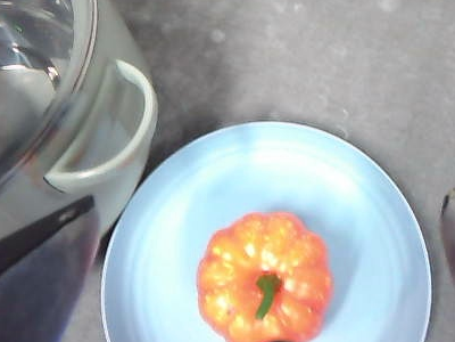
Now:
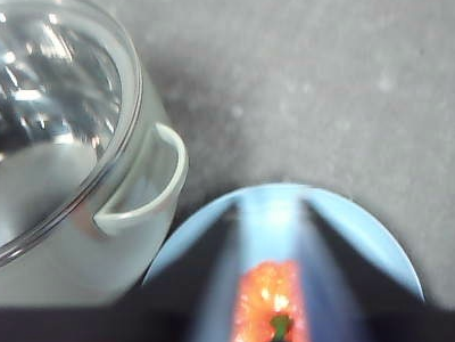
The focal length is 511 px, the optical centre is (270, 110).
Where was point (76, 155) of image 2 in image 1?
[31, 89]
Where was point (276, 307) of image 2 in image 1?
[263, 265]
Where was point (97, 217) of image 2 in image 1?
[50, 176]
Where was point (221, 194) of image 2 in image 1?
[200, 132]
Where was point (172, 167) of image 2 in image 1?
[140, 107]
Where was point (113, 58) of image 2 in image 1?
out of view
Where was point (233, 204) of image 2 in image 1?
[214, 145]
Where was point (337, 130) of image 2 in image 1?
[331, 57]
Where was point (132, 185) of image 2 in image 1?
[94, 130]
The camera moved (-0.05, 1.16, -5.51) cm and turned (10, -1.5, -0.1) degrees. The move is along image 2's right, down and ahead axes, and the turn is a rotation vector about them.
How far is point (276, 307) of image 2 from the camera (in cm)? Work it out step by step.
In image 1: (263, 265)
Lens distortion: small
Corrected for the turn = (263, 265) rotated by (-10, 1.5, 0.1) degrees = (276, 369)
Shift in y = 369 − 307 = 62 px
Pixels from centre = 369 − 110 = 259 px
Depth = (focal length × move down − pixels from centre × move ahead) / shift = (511 × 1.16 − 259 × (-5.51)) / 62 = (592.76 − (-1427.09)) / 62 = 2019.85 / 62 = 32.6 cm
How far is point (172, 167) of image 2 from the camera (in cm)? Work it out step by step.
In image 1: (140, 107)
Lens distortion: small
Corrected for the turn = (140, 107) rotated by (-10, 1.5, 0.1) degrees = (152, 197)
Shift in y = 197 − 167 = 30 px
Pixels from centre = 197 − 110 = 87 px
Depth = (focal length × move down − pixels from centre × move ahead) / shift = (511 × 1.16 − 87 × (-5.51)) / 30 = (592.76 − (-479.37)) / 30 = 1072.13 / 30 = 35.7 cm
